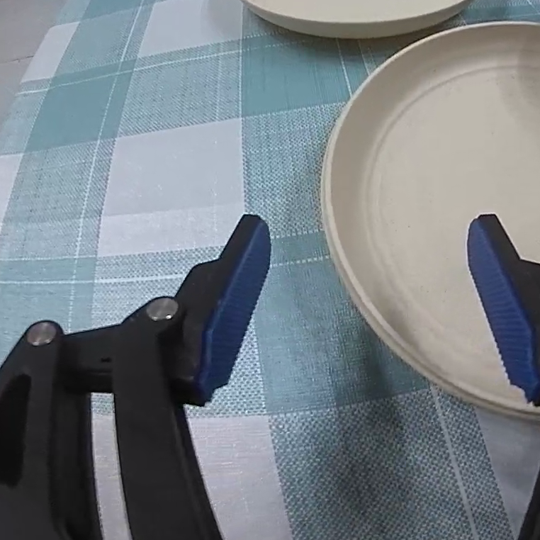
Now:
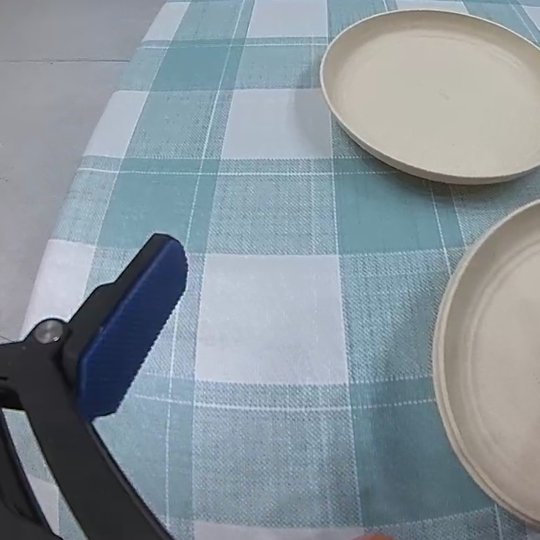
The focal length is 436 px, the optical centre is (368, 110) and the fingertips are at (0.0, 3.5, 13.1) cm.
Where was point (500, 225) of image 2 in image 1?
[398, 57]
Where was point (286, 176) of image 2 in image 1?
[196, 60]
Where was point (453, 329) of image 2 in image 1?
[351, 165]
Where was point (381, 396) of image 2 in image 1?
[282, 253]
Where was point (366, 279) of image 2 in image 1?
[268, 136]
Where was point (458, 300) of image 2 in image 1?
[351, 137]
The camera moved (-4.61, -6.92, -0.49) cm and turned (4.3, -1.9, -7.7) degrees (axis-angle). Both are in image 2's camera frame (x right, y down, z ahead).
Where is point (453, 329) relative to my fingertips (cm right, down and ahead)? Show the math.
In image 1: (351, 165)
Lens distortion: too large to triangulate
Estimated depth ~ 18.7 cm
Right of the camera ~ 4.1 cm
Down from the camera ~ 10.5 cm
From the fingertips = (right, down, depth) - fingertips = (4.1, 10.5, 18.7) - (0.0, 3.5, 13.1) = (4.1, 7.0, 5.6) cm
Between the fingers? no
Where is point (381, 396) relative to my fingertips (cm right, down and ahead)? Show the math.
In image 1: (282, 253)
Lens distortion: too large to triangulate
Estimated depth ~ 17.7 cm
Right of the camera ~ 0.6 cm
Down from the camera ~ 13.8 cm
From the fingertips = (right, down, depth) - fingertips = (0.6, 13.8, 17.7) - (0.0, 3.5, 13.1) = (0.6, 10.3, 4.6) cm
Between the fingers? no
